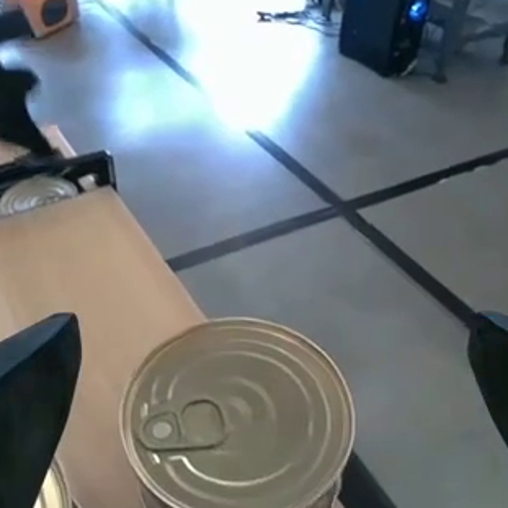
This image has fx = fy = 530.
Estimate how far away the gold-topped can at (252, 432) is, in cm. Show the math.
Actual size ~ 8.4 cm
Edges: (121, 432), (353, 432)
Size in the image = 353 - 121 = 232 px
Depth = focal length * actual size / size in the image = 530 * 8.4 / 232 = 19.2 cm
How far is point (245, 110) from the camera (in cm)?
274.6
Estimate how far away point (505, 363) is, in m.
0.096
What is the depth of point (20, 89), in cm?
40.6
